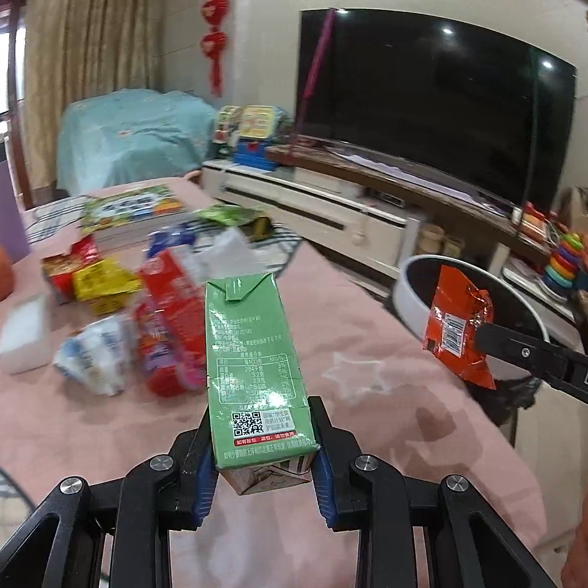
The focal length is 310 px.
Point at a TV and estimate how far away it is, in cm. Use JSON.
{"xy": [432, 115], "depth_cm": 84.9}
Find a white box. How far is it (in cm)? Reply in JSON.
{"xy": [25, 334], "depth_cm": 21.3}
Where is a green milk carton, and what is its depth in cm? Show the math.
Position in the image: (253, 359)
Opposite edges: (207, 378), (298, 361)
Apparent size = sqrt((298 - 207)^2 + (378 - 361)^2) = 93 px
Physical size: about 3.2 cm
Distance = focal length * physical size / apparent size = 310 * 3.2 / 93 = 10.7 cm
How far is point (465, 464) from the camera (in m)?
0.175
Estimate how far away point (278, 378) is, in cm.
10.1
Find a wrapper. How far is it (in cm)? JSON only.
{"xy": [457, 324], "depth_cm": 15.9}
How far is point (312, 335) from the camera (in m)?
0.271
